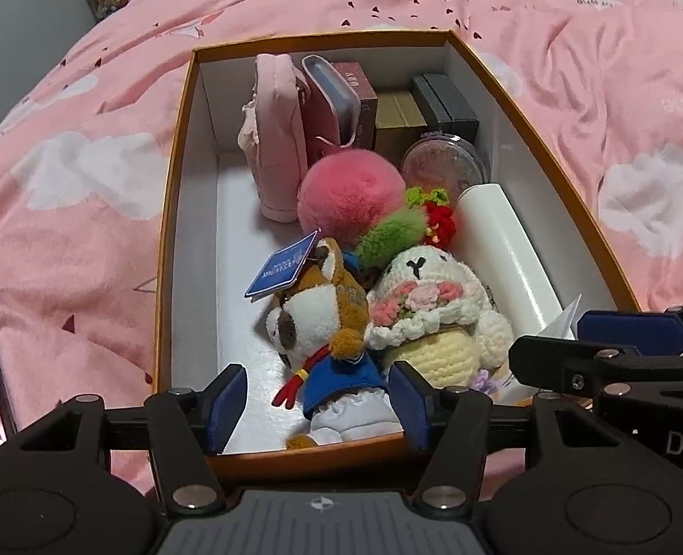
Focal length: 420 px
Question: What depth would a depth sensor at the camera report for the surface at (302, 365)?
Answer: I'd estimate 222 mm.

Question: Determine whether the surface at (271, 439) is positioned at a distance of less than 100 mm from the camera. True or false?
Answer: false

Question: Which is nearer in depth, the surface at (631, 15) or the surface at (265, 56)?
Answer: Closer: the surface at (265, 56)

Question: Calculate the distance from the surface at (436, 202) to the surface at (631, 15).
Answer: Best guess: 472 mm.

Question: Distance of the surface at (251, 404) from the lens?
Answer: Close to 249 mm.

